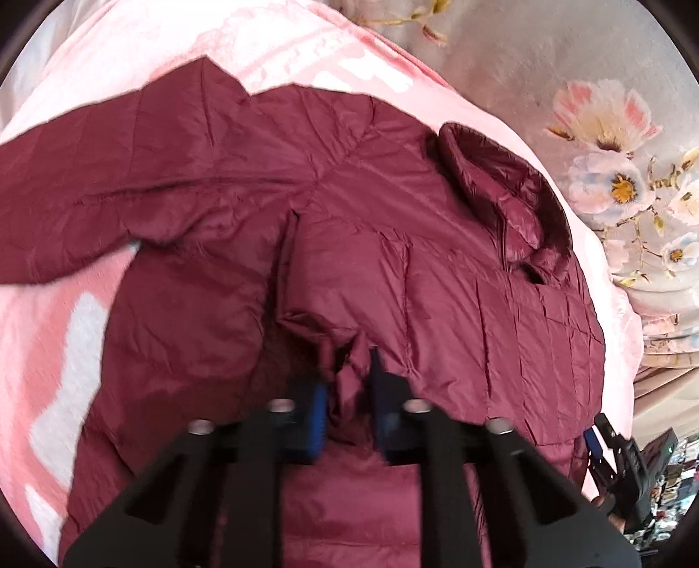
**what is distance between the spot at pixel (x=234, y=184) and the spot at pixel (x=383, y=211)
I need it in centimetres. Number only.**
9.9

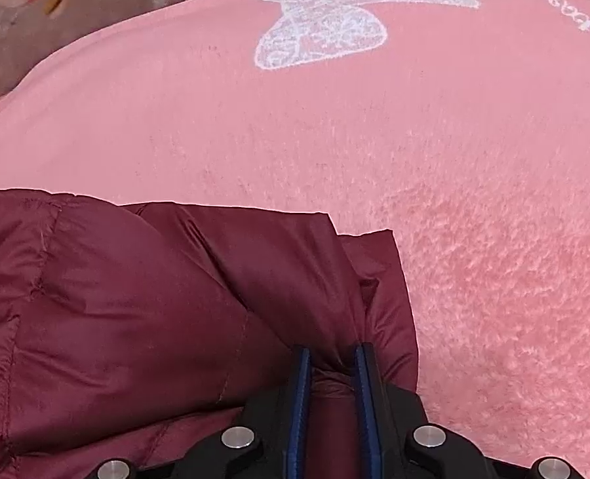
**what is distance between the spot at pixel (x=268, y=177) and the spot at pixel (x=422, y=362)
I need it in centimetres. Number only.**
12.2

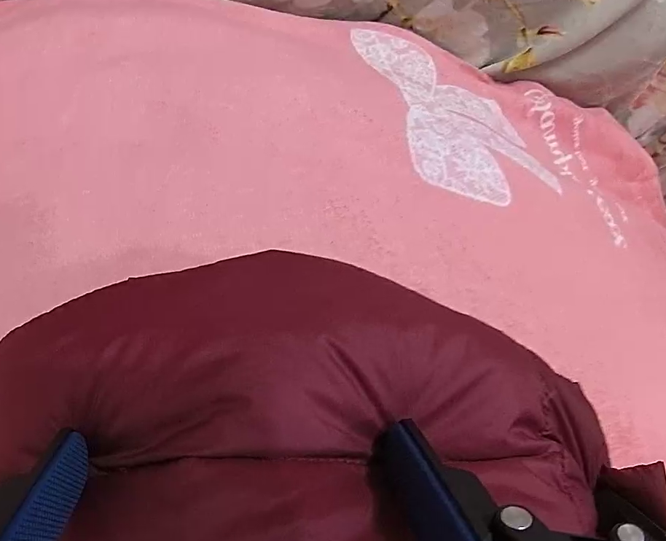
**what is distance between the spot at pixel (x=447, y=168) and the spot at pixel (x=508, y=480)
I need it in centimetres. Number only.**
29.6

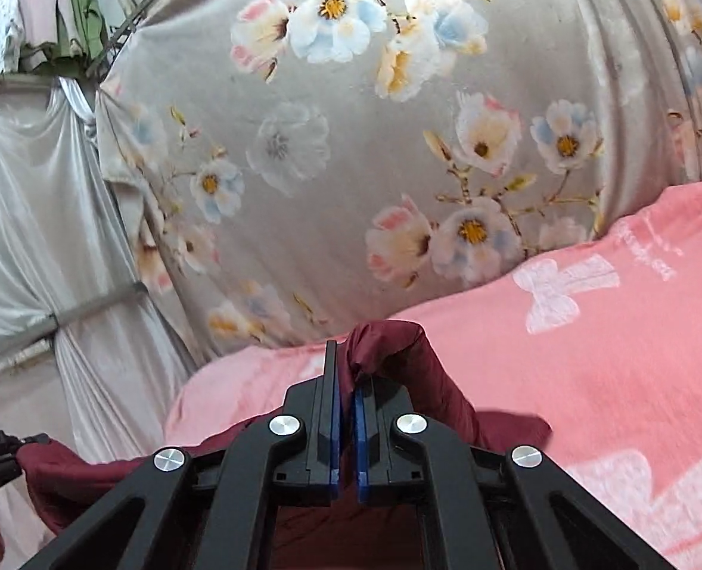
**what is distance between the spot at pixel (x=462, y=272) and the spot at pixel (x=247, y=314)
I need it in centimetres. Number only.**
61.5

